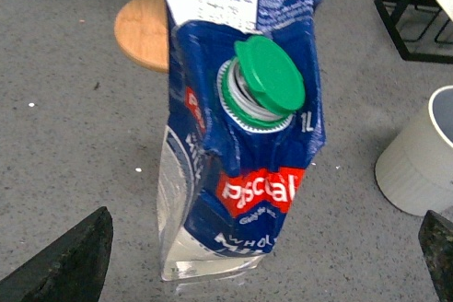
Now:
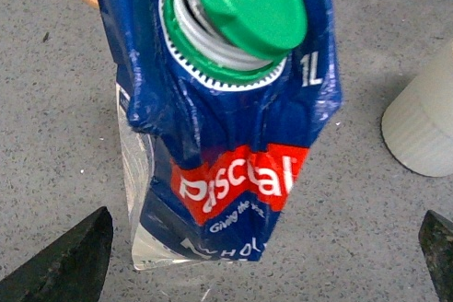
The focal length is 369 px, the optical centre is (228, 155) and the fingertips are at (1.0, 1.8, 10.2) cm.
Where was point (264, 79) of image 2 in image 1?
[278, 127]
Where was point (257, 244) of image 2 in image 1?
[269, 239]
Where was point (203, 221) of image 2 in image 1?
[235, 214]
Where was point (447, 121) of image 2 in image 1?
[427, 167]
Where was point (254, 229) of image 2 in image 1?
[268, 228]
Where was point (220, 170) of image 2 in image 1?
[248, 183]
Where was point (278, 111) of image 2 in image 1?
[286, 146]
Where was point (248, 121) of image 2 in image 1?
[267, 152]
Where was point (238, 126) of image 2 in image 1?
[261, 155]
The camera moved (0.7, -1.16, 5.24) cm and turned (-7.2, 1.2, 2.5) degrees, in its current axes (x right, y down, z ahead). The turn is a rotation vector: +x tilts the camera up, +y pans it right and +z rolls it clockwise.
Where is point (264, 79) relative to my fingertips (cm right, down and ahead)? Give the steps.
In image 1: (278, 127)
Lens distortion: small
With the camera's turn undone = (278, 127) rotated by (7.2, -1.2, -2.5) degrees = (269, 78)
Shift in x = 269 - 264 = 5 px, too small to triangulate
Estimated depth ≈ 8.4 cm
Right of the camera = (x - centre x) × depth / focal length = (264 - 228) × 8.4 / 369 = 0.8 cm
Down from the camera = (y - centre y) × depth / focal length = (79 - 155) × 8.4 / 369 = -1.7 cm
From the fingertips = (right, down, depth) - fingertips = (0.8, -1.7, 8.4) - (1.0, 1.8, 10.2) = (-0.2, -3.5, -1.8) cm
Between the fingers? no
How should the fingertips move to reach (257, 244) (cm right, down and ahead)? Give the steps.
In image 1: (269, 239)
Lens distortion: small
With the camera's turn undone = (269, 239) rotated by (7.2, -1.2, -2.5) degrees = (263, 190)
Shift in y = 190 - 244 = -54 px
Pixels from centre = 190 - 155 = 35 px
Depth = (focal length × move down - pixels from centre × move ahead) / shift = (369 × (-1.16) - 35 × 5.24) / (-54) = (-428.04 - 183.4) / (-54) = -611.44 / (-54) = 11.3 cm
Right of the camera = (x - centre x) × depth / focal length = (257 - 228) × 11.3 / 369 = 0.9 cm
Down from the camera = (y - centre y) × depth / focal length = (244 - 155) × 11.3 / 369 = 2.7 cm
From the fingertips = (right, down, depth) - fingertips = (0.9, 2.7, 11.3) - (1.0, 1.8, 10.2) = (-0.1, 0.9, 1.1) cm
Between the fingers? maybe
